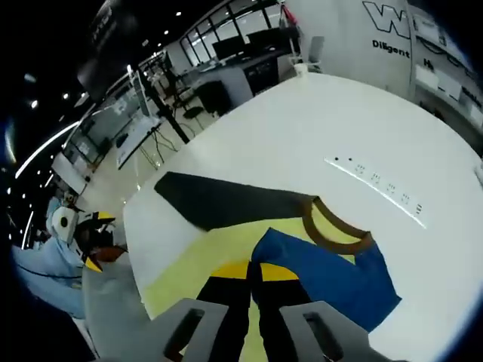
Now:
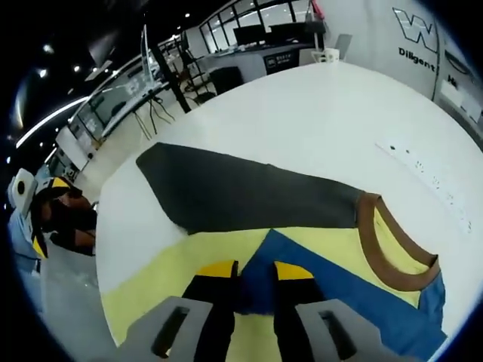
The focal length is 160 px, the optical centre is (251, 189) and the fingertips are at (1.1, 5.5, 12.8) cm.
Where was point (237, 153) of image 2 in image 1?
[229, 178]
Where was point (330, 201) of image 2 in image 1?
[284, 203]
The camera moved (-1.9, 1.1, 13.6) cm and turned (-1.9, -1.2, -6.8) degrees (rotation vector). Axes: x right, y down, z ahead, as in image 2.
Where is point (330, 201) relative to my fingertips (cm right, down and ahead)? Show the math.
Same point in image 1: (284, 203)
Lens distortion: too large to triangulate
Depth by eye ≈ 15.5 cm
Right of the camera ≈ 8.4 cm
Down from the camera ≈ 1.3 cm
From the fingertips = (right, down, depth) − fingertips = (8.4, 1.3, 15.5) − (1.1, 5.5, 12.8) = (7.3, -4.2, 2.7) cm
Between the fingers? no
